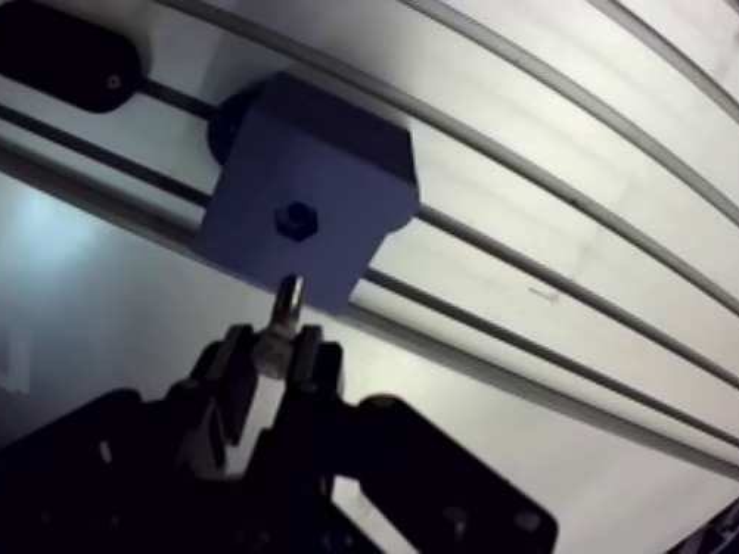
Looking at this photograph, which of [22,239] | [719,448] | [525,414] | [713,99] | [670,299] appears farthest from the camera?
[719,448]

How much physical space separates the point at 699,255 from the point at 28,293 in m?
0.442

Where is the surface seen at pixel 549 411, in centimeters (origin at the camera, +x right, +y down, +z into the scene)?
(12.6, 9.4, 37.4)

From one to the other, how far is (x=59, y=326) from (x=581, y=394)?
372 mm

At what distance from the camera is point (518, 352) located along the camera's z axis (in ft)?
1.186

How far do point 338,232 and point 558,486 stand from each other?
1.029ft

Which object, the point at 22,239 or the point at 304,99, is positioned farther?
the point at 22,239

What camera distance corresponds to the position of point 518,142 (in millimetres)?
284

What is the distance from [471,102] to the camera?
275 millimetres

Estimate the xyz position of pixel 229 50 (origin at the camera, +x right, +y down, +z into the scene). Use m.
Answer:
(-0.071, -0.115, 0.263)

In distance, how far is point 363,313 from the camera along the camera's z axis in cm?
35.0

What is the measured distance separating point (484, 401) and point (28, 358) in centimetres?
33.6

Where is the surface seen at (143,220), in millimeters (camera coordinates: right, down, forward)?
(-133, -34, 314)

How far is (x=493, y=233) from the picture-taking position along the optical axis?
314 millimetres

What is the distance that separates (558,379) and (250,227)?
0.245 meters

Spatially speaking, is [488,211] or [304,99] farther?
[488,211]

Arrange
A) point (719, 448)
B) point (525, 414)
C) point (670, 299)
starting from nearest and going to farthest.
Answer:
point (670, 299) → point (525, 414) → point (719, 448)

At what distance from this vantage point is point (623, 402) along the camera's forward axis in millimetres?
387

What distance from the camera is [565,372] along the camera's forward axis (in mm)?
370

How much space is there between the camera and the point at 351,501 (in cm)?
44.1

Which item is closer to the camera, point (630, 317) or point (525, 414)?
point (630, 317)

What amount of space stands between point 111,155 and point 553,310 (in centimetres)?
28.5

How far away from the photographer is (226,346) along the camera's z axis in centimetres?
15.7
